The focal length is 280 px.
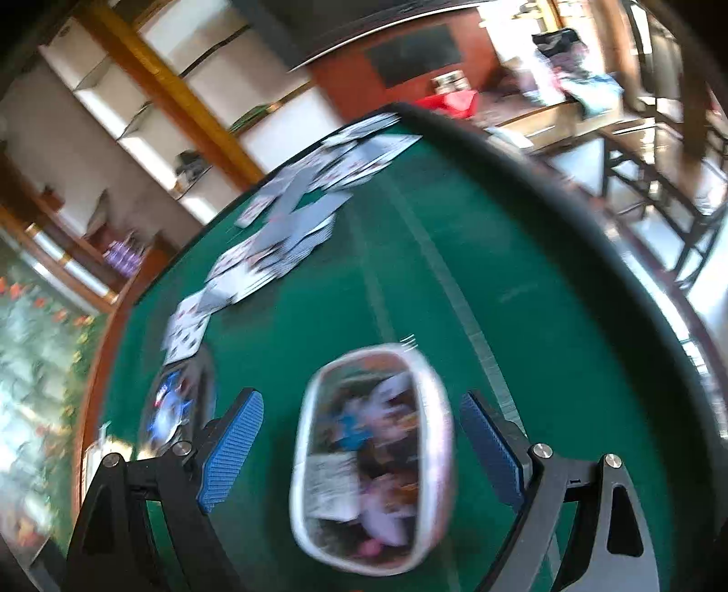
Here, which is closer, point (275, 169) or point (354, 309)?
point (354, 309)

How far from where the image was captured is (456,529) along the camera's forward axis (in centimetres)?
9.4

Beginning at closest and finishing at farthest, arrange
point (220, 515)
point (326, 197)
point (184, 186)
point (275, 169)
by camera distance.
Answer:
1. point (220, 515)
2. point (326, 197)
3. point (275, 169)
4. point (184, 186)

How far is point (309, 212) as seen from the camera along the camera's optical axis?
291 mm

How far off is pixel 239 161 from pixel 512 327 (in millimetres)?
1492

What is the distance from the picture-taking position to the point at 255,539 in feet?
0.434

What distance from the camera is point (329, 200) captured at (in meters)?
0.288

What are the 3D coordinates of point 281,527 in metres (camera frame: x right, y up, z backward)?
(-0.048, -0.131, -0.131)

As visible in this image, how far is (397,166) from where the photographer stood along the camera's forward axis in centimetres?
26.7

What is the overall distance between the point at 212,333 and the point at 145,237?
68.50 inches

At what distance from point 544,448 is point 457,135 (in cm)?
28.8

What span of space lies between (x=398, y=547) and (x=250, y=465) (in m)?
0.130

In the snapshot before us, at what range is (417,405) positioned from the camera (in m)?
0.102

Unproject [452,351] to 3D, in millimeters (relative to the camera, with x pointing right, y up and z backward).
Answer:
(50, -20, -143)

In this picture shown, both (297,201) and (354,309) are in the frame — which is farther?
(297,201)

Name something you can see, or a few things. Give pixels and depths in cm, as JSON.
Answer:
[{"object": "tub", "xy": [373, 456], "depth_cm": 10.2}]

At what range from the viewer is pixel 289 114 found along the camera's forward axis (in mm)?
1124

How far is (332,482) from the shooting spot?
0.106 m
